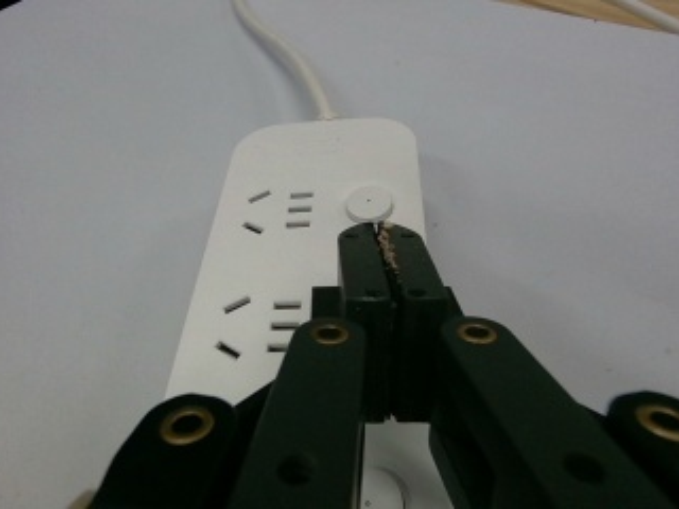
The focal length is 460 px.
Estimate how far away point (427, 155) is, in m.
0.207
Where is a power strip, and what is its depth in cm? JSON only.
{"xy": [323, 174], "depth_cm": 15.6}
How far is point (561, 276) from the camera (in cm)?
15.7
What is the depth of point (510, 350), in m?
0.068
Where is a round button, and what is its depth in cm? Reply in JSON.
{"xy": [370, 202], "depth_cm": 14.3}
